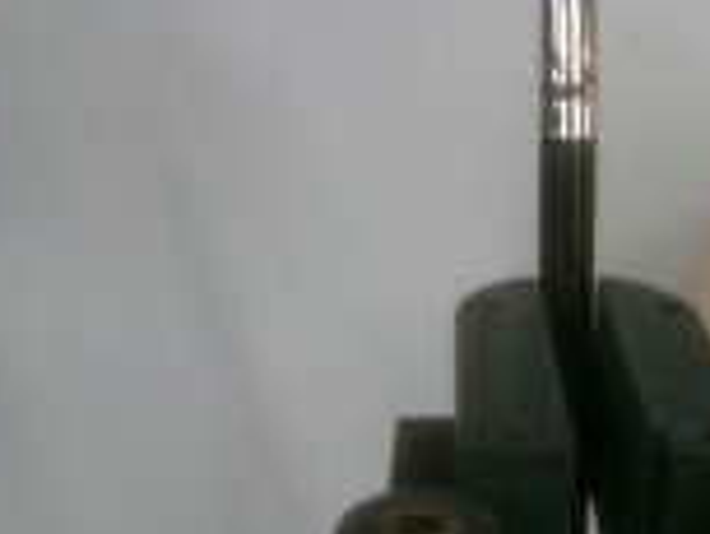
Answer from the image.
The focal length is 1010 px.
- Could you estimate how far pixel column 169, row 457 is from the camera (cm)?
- 22.2cm
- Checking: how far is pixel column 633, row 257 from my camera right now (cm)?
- 24.2cm
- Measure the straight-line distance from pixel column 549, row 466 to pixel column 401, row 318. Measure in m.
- 0.165m
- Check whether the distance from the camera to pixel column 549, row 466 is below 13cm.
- yep
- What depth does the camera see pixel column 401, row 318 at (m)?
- 0.236m
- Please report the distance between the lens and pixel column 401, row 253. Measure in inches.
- 9.6in
